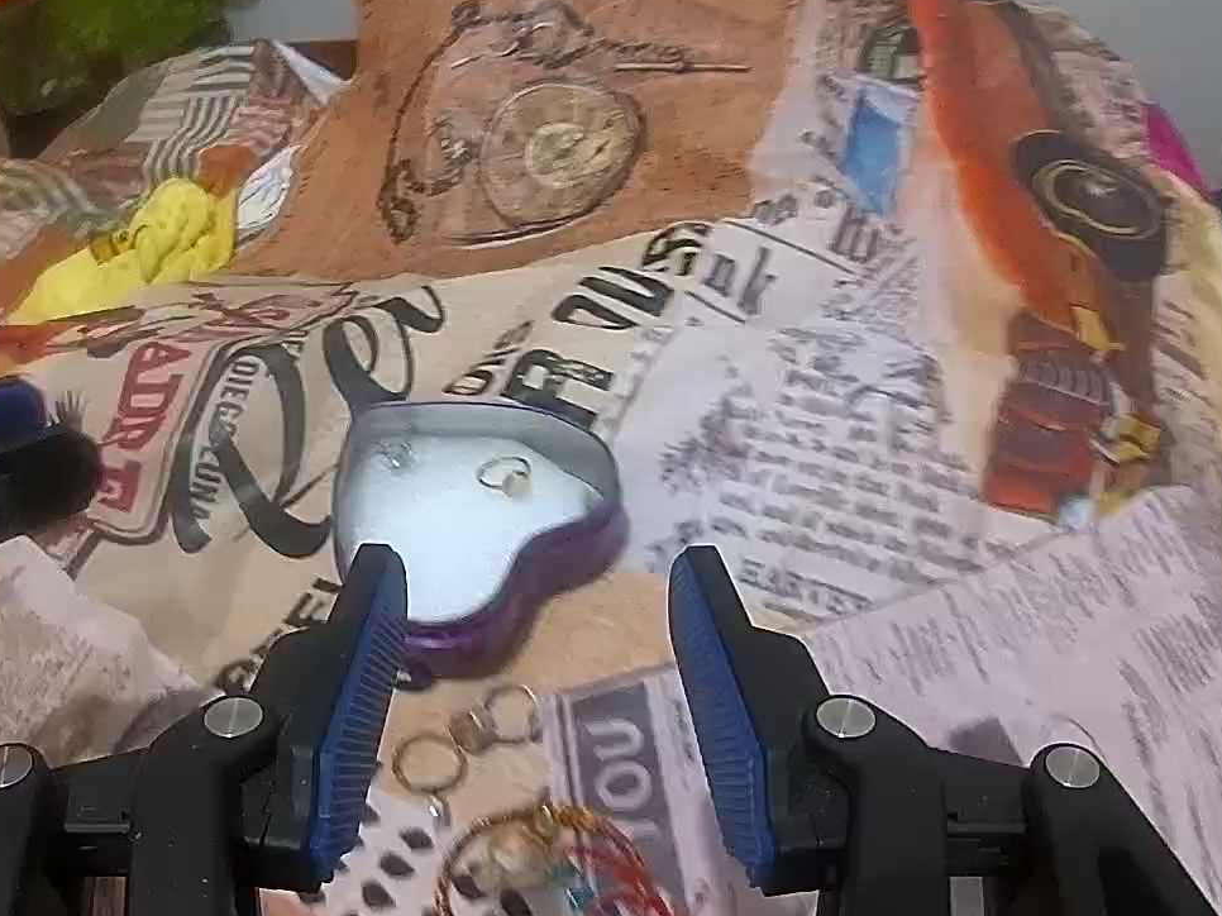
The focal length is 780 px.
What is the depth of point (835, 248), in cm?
39.9
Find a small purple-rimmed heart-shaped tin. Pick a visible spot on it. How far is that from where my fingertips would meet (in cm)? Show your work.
Where the fingertips would meet: at (533, 590), depth ~ 12.9 cm
Small purple-rimmed heart-shaped tin: at (506, 514), depth ~ 26.1 cm
Forward = object depth - fingertip depth = 26.1 - 12.9 = 13.2 cm
Right of the fingertips ~ -0.8 cm
Down from the fingertips ~ 1.0 cm
Distance = sqrt(forward**2 + right**2 + down**2) = sqrt(13.2**2 + (-0.8)**2 + 1.0**2) = 13.3 cm
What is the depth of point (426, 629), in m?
0.222
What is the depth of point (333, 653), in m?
0.087
